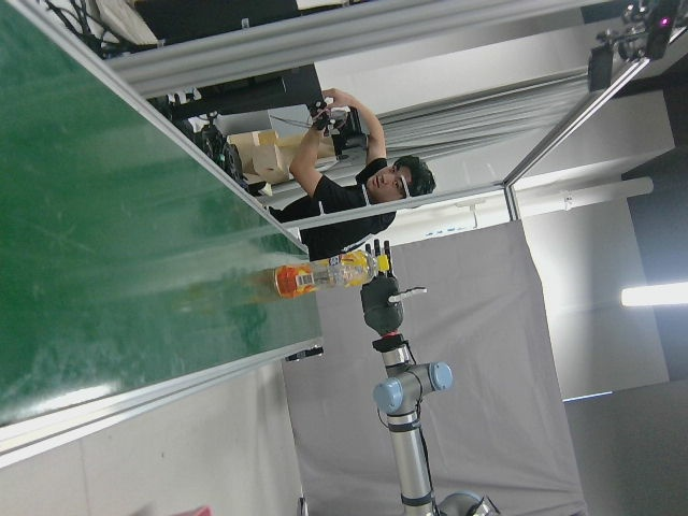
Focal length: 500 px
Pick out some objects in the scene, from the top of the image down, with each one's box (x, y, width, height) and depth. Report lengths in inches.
- cardboard box: [253, 144, 36, 40], 73.7 in
- gray curtain: [283, 223, 304, 293], 64.8 in

